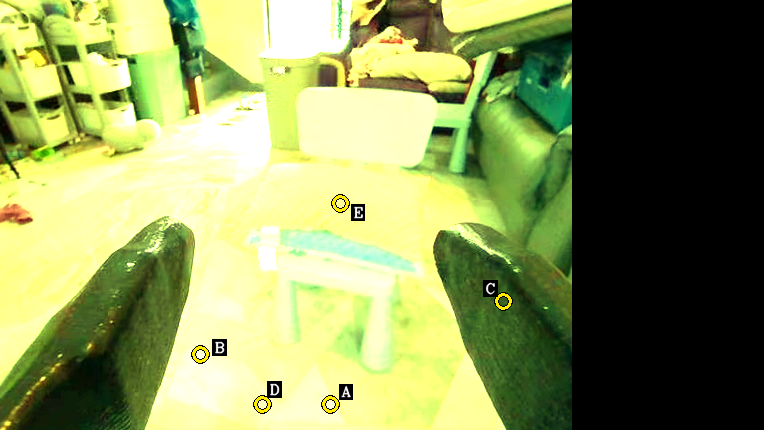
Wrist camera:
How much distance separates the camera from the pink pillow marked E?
The depth of the pink pillow marked E is 84.6 centimeters.
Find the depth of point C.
Relative to the camera, point C sits at a depth of 7.3 centimeters.
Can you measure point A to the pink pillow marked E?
The Euclidean distance from point A to the pink pillow marked E measures 49.0 centimeters.
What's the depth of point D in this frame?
Point D is at a depth of 92.4 centimeters.
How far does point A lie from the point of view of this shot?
As far as I can tell, point A is 91.7 centimeters from the camera.
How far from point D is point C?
Point C and point D are 96.6 centimeters apart.
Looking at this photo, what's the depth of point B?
From the viewpoint of this photo, point B is 105.3 centimeters away.
